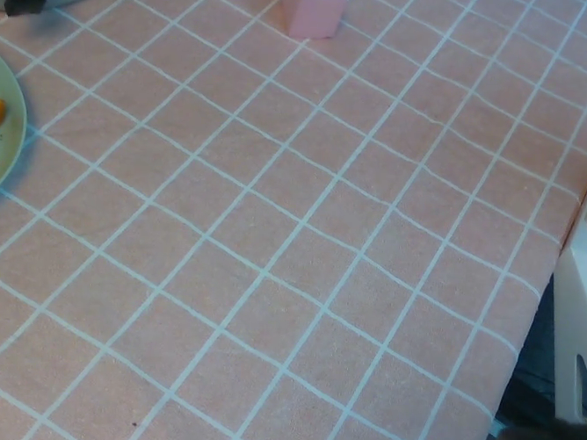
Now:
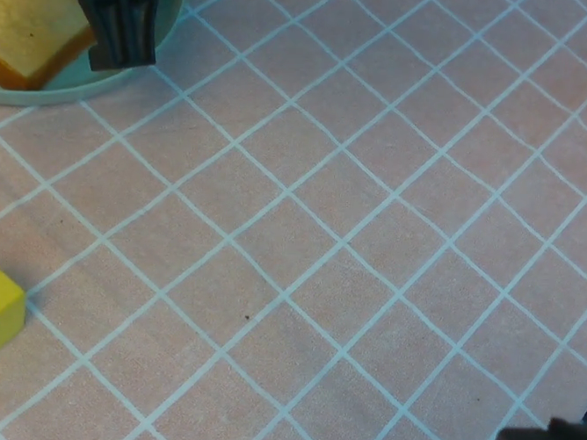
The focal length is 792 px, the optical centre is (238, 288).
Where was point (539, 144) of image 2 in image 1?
[393, 198]
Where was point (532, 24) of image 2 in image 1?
[368, 87]
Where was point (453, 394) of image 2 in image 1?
out of view
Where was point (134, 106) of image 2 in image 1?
out of view
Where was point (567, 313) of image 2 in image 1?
[446, 354]
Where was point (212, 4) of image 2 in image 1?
[57, 122]
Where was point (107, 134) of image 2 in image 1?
out of view
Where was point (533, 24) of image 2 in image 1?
[369, 87]
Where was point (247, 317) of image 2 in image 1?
[135, 424]
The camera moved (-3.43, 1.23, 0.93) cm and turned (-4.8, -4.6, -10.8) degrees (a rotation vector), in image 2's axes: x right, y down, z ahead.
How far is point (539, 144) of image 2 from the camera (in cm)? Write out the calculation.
Match in image 1: (393, 198)
Lens distortion: small
Without the rotation = (393, 198) rotated by (4.8, 4.6, 10.8) degrees = (483, 166)
Parallax in x = 483 - 539 = -56 px
Pixels from centre = 483 - 238 = 245 px
Depth = (focal length * move right - pixels from centre * move ahead) / parallax = (792 * (-3.43) - 245 * 0.93) / (-56) = (-2716.56 - 227.85) / (-56) = -2944.41 / (-56) = 52.6 cm
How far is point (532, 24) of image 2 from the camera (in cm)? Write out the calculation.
Match in image 1: (368, 87)
Lens distortion: small
Without the rotation = (368, 87) rotated by (4.8, 4.6, 10.8) degrees = (482, 46)
Parallax in x = 482 - 532 = -50 px
Pixels from centre = 482 - 238 = 244 px
Depth = (focal length * move right - pixels from centre * move ahead) / parallax = (792 * (-3.43) - 244 * 0.93) / (-50) = (-2716.56 - 226.92) / (-50) = -2943.48 / (-50) = 58.9 cm
